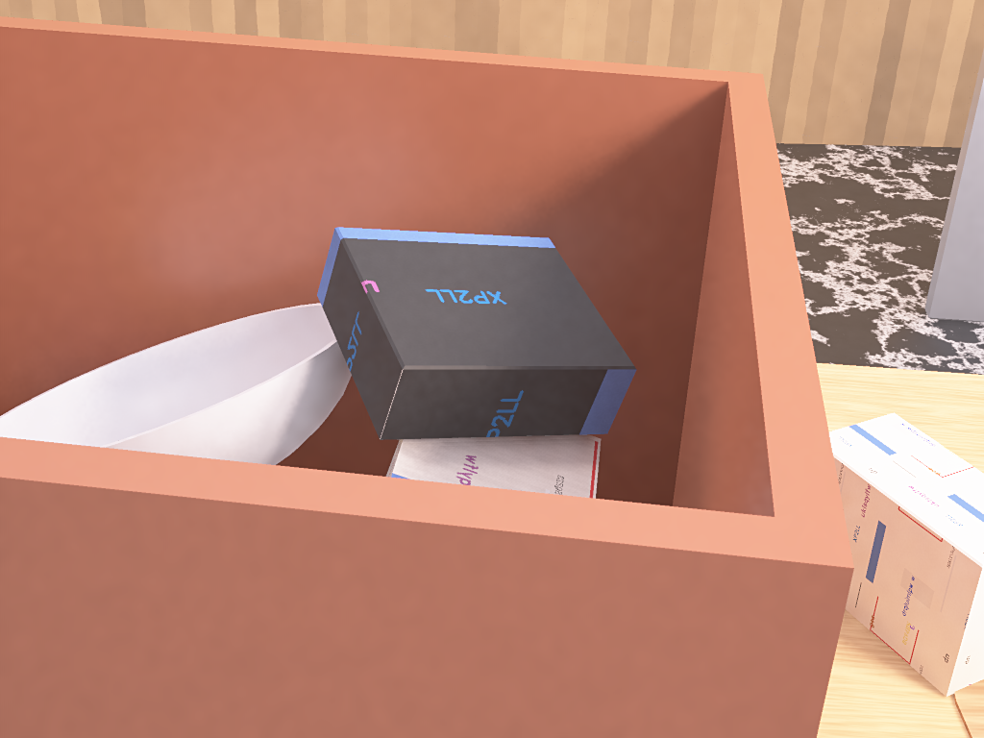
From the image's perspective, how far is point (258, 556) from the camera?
0.253 meters

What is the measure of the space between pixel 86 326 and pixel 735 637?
39.8cm

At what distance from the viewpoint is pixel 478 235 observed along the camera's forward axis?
0.463 m

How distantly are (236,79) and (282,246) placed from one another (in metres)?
0.071

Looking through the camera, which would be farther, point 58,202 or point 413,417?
point 58,202

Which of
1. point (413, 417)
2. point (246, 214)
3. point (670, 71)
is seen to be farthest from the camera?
point (246, 214)

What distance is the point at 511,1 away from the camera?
9.438 feet

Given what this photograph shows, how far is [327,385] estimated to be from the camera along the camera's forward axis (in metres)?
0.438

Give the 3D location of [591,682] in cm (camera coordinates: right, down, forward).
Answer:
(1.9, 6.1, 25.9)

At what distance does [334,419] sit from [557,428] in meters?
0.174

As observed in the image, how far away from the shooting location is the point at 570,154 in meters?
0.508

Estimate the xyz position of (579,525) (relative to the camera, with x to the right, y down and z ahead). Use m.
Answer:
(0.016, 0.029, 0.246)

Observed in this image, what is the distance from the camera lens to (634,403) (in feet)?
1.831

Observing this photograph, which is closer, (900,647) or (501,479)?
(501,479)

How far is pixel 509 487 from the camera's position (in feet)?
1.345

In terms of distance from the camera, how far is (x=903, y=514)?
52.5 cm

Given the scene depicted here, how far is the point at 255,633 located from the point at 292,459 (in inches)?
13.15
